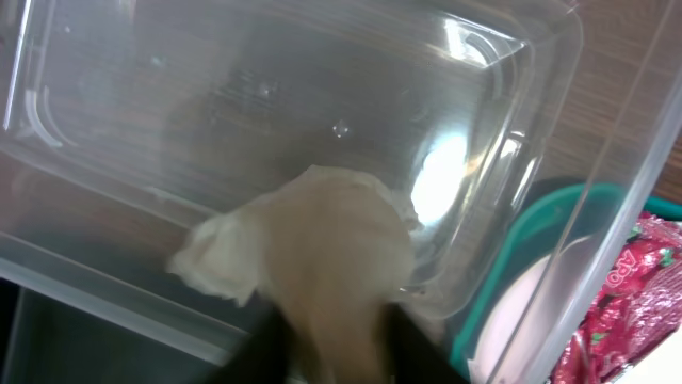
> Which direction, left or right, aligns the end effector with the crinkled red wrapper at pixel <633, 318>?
Looks like right.
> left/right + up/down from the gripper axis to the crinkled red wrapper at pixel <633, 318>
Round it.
You'd move 0.15m to the right and 0.06m down.
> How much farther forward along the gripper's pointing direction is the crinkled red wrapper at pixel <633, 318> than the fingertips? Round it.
Close to 0.06m.
